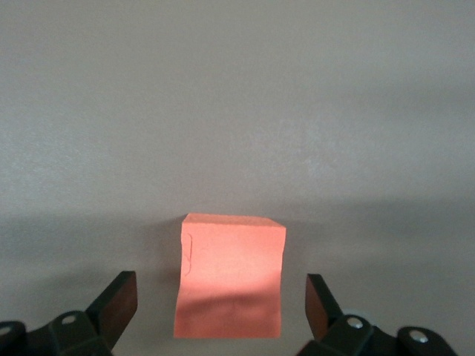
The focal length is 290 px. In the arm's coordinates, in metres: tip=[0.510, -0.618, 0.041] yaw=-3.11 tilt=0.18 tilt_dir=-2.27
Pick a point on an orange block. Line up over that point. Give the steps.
Orange block: at (231, 254)
Going straight down, the gripper lands at: (221, 289)
Error right in the image ≈ 0.006 m
Error up in the image ≈ 0.023 m
Image right, in the arm's axes = (cos(yaw), sin(yaw)) = (cos(-3.11), sin(-3.11)) = (-1.000, -0.032)
Image up, in the arm's axes = (-sin(yaw), cos(yaw)) = (0.032, -1.000)
Move = error right × image right + error up × image up = 0.006 × (-1.000, -0.032) + 0.023 × (0.032, -1.000) = (-0.005, -0.023) m
Goal = tip + move = (0.510, -0.618) + (-0.005, -0.023) = (0.505, -0.641) m
Distance to move = √((-0.005)² + (-0.023)²) = 0.024 m
Lined up before the move (within 0.02 m)? 0.024 ≥ 0.02, so no
